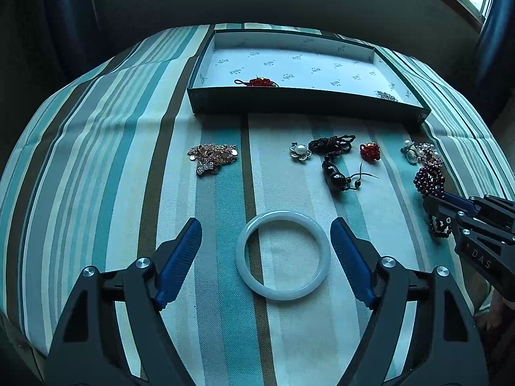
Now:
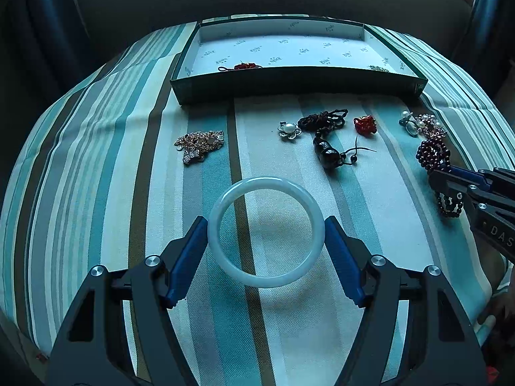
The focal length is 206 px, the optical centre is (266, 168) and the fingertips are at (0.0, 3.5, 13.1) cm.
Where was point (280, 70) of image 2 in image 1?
[294, 91]
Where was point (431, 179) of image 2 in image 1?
[426, 203]
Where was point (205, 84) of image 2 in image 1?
[221, 96]
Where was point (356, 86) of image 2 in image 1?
[364, 112]
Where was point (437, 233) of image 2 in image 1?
[426, 254]
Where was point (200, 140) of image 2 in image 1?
[215, 153]
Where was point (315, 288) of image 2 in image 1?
[316, 300]
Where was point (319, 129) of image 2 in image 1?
[328, 153]
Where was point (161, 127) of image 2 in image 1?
[173, 134]
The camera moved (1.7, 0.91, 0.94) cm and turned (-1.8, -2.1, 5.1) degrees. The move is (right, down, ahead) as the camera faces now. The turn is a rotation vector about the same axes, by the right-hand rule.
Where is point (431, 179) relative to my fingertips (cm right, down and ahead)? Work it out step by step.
In image 1: (426, 203)
Lens distortion: too large to triangulate
Depth by eye ≈ 13.8 cm
Right of the camera ≈ 14.6 cm
Down from the camera ≈ 0.9 cm
Offset = (right, down, depth) - fingertips = (14.6, 0.9, 13.8) - (0.0, 3.5, 13.1) = (14.6, -2.6, 0.7) cm
Is that point where the fingertips would close? no
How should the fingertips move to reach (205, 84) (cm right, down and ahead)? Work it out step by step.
In image 1: (221, 96)
Lens distortion: too large to triangulate
Depth by eye ≈ 19.2 cm
Right of the camera ≈ -6.3 cm
Down from the camera ≈ -8.7 cm
Offset = (right, down, depth) - fingertips = (-6.3, -8.7, 19.2) - (0.0, 3.5, 13.1) = (-6.3, -12.2, 6.1) cm
Is that point where the fingertips would close? no
